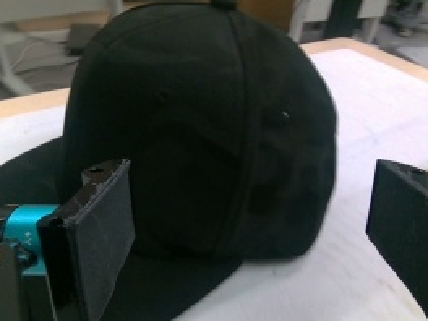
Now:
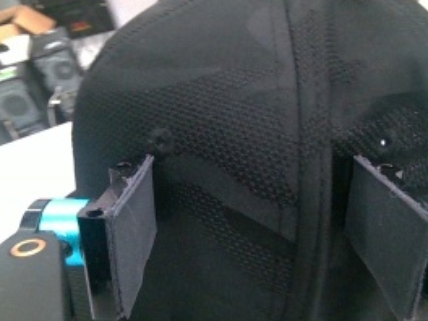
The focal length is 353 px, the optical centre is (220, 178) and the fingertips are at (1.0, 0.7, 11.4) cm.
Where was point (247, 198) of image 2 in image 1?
[214, 130]
